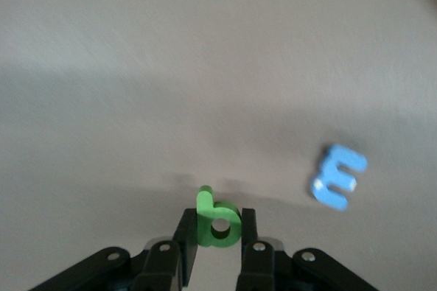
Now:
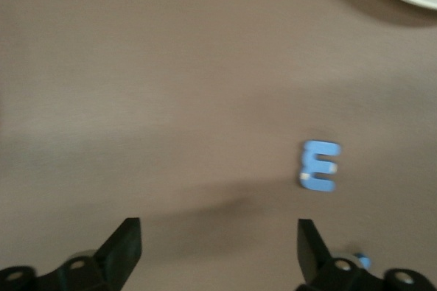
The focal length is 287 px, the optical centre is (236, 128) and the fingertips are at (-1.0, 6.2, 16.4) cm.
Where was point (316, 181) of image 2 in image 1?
[328, 194]
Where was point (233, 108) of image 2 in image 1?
[262, 82]
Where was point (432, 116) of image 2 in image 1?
out of view
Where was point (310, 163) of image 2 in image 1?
[329, 172]
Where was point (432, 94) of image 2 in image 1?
out of view
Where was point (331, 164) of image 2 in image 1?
[351, 180]
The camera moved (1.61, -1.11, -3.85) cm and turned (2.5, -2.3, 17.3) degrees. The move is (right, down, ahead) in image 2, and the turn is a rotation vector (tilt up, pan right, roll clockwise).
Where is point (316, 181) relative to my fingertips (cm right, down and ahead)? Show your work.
Match in image 1: (328, 194)
Lens distortion: small
Without the rotation = (328, 194) rotated by (-2.5, 2.3, -17.3) degrees = (359, 175)
Shift in x = 359 - 316 = 43 px
Pixels from centre = 359 - 236 = 123 px
Depth = (focal length * move right - pixels from centre * move ahead) / shift = (287 * 1.61 - 123 * (-3.85)) / 43 = (462.07 - (-473.55)) / 43 = 935.62 / 43 = 21.8 cm
Right of the camera = (x - centre x) * depth / focal length = (316 - 236) * 21.8 / 287 = 6.1 cm
Down from the camera = (y - centre y) * depth / focal length = (181 - 128) * 21.8 / 287 = 4.0 cm
Offset = (right, down, depth) - fingertips = (6.1, 4.0, 21.8) - (-1.0, 6.2, 16.4) = (7.1, -2.2, 5.4) cm
Would the fingertips close on that exact spot? no
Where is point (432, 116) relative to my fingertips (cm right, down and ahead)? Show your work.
Match in image 1: out of view, so can't triangulate
Estimated depth ≈ 21.5 cm
Right of the camera ≈ 14.9 cm
Down from the camera ≈ -0.9 cm
Offset = (right, down, depth) - fingertips = (14.9, -0.9, 21.5) - (-1.0, 6.2, 16.4) = (15.9, -7.1, 5.1) cm
Would the fingertips close on that exact spot? no
